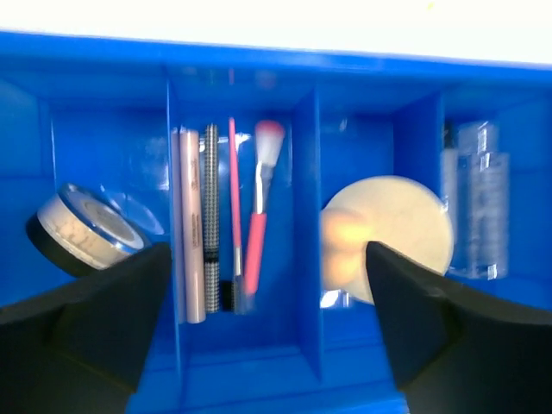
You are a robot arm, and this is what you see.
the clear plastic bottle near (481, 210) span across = 3.6 centimeters
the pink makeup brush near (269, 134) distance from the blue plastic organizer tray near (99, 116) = 10.7 centimeters
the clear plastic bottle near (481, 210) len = 11.0 centimeters
